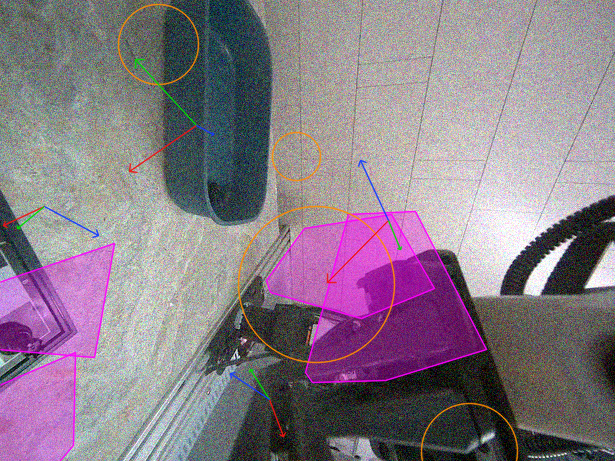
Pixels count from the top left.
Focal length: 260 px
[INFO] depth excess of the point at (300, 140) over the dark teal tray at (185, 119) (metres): 0.38
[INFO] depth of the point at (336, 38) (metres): 0.55
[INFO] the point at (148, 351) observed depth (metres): 0.28
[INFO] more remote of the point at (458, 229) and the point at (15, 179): point at (458, 229)
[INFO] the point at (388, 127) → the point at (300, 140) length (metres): 0.20
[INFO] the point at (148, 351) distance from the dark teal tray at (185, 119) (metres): 0.25
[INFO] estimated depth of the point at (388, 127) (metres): 0.59
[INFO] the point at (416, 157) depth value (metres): 0.61
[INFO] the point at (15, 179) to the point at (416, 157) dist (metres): 0.64
